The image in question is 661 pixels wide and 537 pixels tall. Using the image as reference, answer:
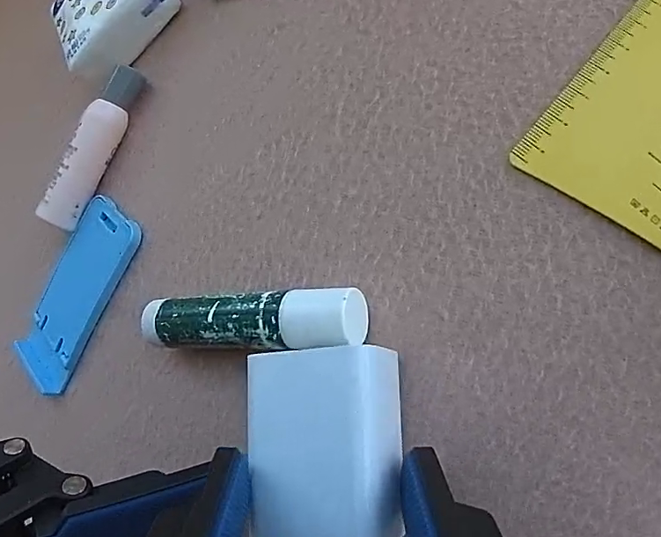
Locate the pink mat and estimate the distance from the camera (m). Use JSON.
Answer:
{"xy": [495, 329], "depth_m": 0.124}

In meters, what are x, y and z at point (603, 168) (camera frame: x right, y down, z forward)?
(0.066, -0.025, 0.119)

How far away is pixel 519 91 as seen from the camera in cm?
13.4

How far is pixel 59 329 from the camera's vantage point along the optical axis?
0.20 metres

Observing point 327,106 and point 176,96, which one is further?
point 176,96

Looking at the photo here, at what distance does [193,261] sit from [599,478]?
0.444 feet

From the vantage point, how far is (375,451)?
111mm

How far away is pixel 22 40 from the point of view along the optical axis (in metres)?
0.30

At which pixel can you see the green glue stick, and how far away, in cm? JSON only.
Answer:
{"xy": [253, 319], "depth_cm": 13.9}

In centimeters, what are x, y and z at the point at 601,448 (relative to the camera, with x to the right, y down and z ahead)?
(6.1, 3.9, 10.6)

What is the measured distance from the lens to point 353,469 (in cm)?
10.8

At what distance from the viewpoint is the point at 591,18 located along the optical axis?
128mm

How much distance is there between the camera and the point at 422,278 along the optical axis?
13.6cm

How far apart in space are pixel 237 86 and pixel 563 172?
115 millimetres

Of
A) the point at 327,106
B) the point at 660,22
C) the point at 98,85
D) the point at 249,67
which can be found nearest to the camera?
the point at 660,22

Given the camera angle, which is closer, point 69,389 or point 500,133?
point 500,133

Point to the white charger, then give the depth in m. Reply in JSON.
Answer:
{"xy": [324, 448], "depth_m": 0.112}

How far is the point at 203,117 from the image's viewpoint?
0.617 ft

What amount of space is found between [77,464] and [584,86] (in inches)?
8.38

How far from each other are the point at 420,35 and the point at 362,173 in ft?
0.16
